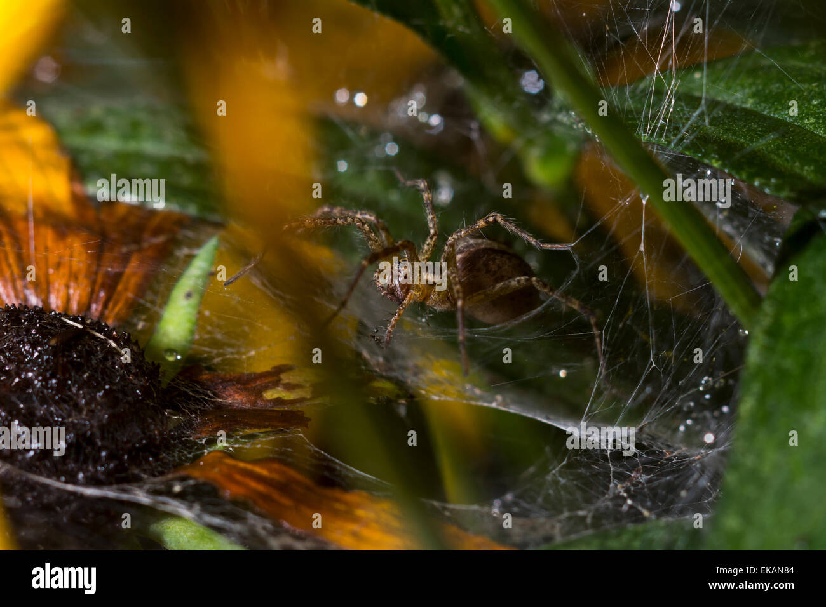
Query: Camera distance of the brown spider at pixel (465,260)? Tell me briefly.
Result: Estimated at 7.1 centimetres.
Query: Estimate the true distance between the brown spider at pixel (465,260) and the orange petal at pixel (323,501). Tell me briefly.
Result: Somewhere around 2.5 centimetres.
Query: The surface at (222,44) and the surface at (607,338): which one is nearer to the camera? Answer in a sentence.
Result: The surface at (607,338) is in front.
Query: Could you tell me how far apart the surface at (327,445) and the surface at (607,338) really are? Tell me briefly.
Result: 2.3 centimetres
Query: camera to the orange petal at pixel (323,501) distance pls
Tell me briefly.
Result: Close to 5.6 centimetres.
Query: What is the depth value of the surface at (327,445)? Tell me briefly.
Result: Approximately 5.9 centimetres.
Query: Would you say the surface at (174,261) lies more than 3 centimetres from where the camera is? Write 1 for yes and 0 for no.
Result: 1
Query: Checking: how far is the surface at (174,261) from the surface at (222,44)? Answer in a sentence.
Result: They're about 3.0 centimetres apart.
